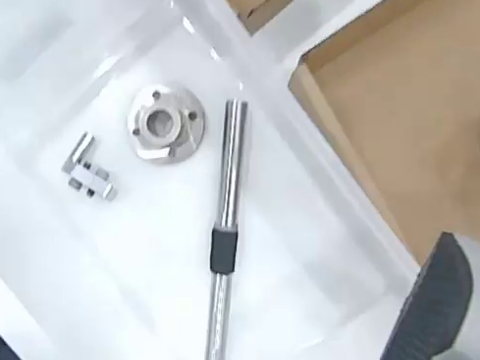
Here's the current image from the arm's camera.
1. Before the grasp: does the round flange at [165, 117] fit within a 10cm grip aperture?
Yes.
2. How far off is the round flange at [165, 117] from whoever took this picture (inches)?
Maybe 13.5in.
